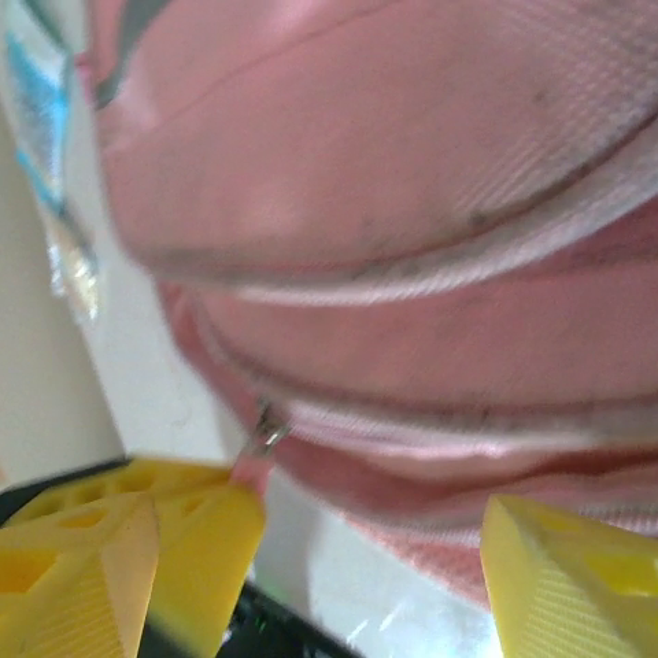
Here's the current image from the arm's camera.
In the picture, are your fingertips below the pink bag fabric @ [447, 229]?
yes
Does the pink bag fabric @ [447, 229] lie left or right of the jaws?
right
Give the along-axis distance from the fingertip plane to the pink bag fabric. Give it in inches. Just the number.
1.3
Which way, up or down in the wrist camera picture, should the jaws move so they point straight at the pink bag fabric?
up
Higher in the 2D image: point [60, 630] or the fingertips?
the fingertips
